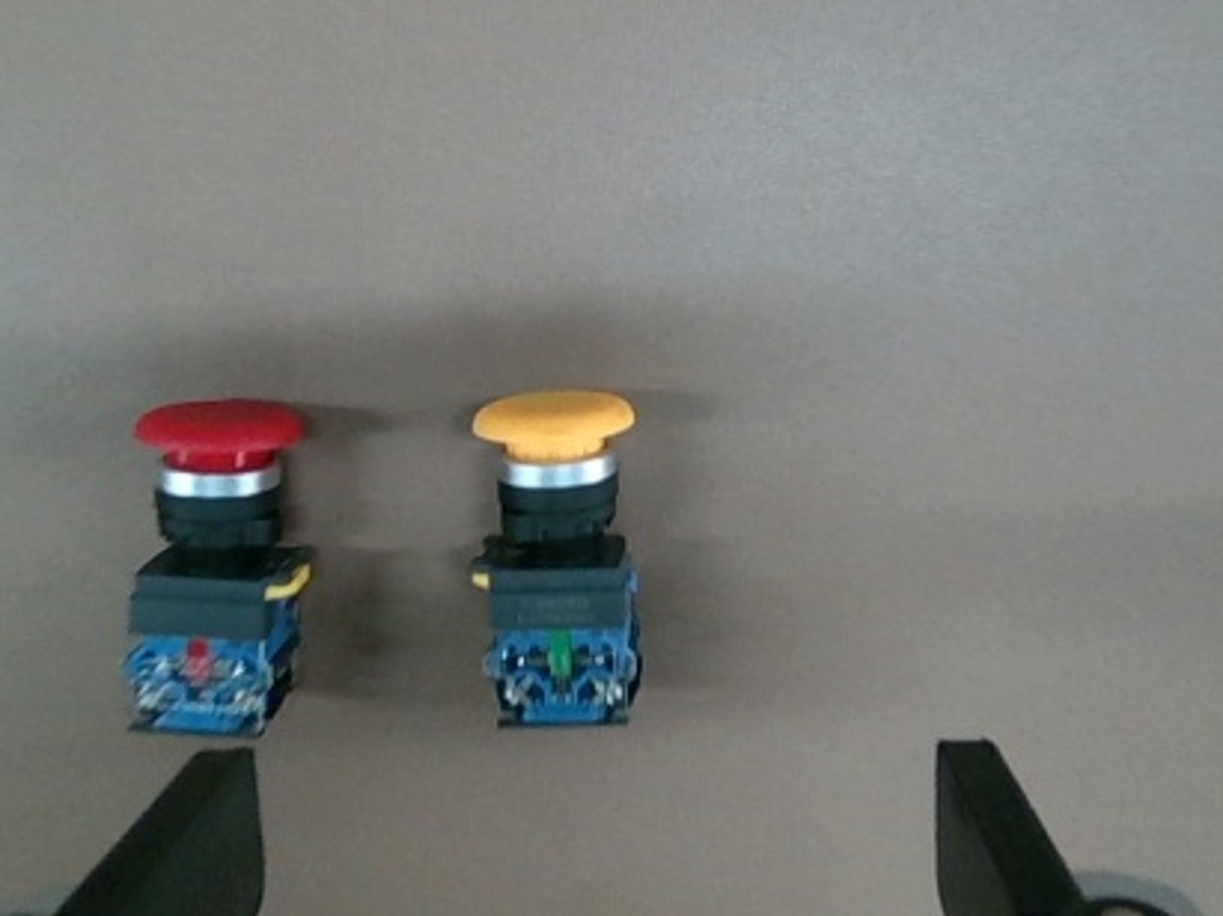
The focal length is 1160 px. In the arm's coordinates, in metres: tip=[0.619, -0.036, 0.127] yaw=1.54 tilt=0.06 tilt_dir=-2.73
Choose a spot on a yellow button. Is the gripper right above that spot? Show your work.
Yellow button: pixel (557, 566)
Going straight down, the gripper lands at: (637, 558)
Error right in the image ≈ -0.019 m
Error up in the image ≈ 0.000 m
Image right, in the arm's axes = (cos(yaw), sin(yaw)) = (cos(1.54), sin(1.54)) = (0.031, 1.000)
Image up, in the arm's axes = (-sin(yaw), cos(yaw)) = (-1.000, 0.031)
Move = error right * image right + error up * image up = -0.019 * (0.031, 1.000) + 0.000 * (-1.000, 0.031) = (-0.001, -0.019) m
Goal = tip + move = (0.619, -0.036) + (-0.001, -0.019) = (0.618, -0.055) m
Length of the move = sqrt((-0.001)^2 + (-0.019)^2) = 0.019 m
Lined up (within 0.02 m)? 0.019 < 0.02, so yes
